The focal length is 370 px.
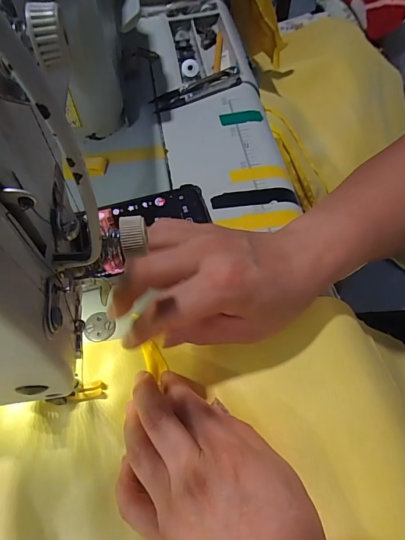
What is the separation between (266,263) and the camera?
0.225 meters

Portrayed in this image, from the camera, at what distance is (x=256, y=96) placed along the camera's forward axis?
43.9cm

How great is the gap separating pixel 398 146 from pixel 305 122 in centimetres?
45.2

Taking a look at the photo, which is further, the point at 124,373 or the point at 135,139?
the point at 135,139

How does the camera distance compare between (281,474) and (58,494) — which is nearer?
(281,474)

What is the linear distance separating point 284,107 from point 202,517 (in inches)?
28.71

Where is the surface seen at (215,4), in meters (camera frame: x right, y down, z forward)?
(0.015, -0.355, 0.537)

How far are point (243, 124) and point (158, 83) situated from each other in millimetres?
116

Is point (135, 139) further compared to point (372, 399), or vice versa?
point (135, 139)

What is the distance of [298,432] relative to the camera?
230mm

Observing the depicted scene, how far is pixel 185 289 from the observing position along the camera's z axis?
210 millimetres

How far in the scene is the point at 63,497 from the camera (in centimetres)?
21.3

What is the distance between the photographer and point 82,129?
1.244 ft

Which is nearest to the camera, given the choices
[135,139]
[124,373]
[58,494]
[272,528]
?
[272,528]

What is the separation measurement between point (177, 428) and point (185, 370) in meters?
0.060

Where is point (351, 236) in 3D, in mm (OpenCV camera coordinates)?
(100, -22, 263)

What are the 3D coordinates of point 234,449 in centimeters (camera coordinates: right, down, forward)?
(1.7, 9.6, 19.2)

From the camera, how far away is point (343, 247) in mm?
260

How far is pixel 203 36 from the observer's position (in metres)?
0.506

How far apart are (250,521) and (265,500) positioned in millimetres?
12

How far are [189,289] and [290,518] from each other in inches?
4.93

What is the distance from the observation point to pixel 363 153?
30.04 inches

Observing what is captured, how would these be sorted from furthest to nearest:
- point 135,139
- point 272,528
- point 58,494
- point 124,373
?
point 135,139
point 124,373
point 58,494
point 272,528
